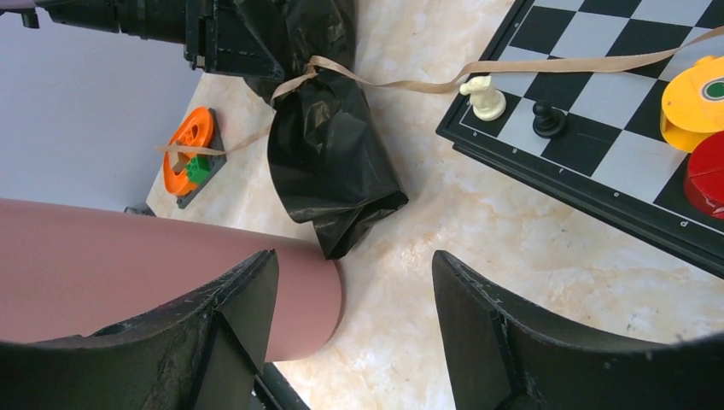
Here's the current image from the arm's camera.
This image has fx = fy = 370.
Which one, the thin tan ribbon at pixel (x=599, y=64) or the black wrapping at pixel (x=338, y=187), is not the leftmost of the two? the thin tan ribbon
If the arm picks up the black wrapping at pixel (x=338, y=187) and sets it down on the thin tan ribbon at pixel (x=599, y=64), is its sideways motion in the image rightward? yes
